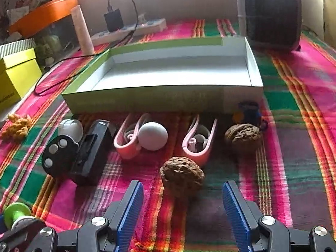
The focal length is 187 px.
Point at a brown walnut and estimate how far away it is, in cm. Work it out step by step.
Location: (181, 175)
Edge pixels: (166, 160), (197, 192)
Apparent span = sqrt((197 - 166)^2 + (192 - 160)^2) = 45 px
Physical span ≈ 2.9 cm
Distance = focal length * physical span / apparent span = 187 * 2.9 / 45 = 12.1 cm
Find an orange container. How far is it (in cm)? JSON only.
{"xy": [43, 15], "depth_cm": 36.2}
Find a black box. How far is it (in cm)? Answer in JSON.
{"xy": [90, 153], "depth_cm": 15.1}
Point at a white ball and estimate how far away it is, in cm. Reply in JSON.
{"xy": [153, 135], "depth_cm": 15.6}
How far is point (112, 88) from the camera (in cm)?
18.4
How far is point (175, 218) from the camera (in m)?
0.122
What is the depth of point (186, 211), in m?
0.124
